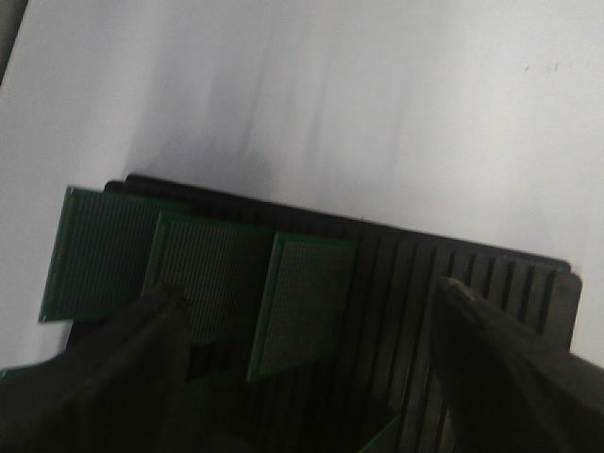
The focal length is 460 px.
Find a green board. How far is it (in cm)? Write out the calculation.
Position in the image: (106, 231)
Edge pixels: (102, 317), (128, 196)
Size in pixels = √((128 - 102)² + (317 - 196)²) = 124 px
True size ≈ 5.7 cm
Distance from the camera = focal length × true size / size in pixels = 460 × 5.7 / 124 = 21.1 cm
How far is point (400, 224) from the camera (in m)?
0.278
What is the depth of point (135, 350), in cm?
8.3
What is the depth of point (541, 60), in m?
0.283
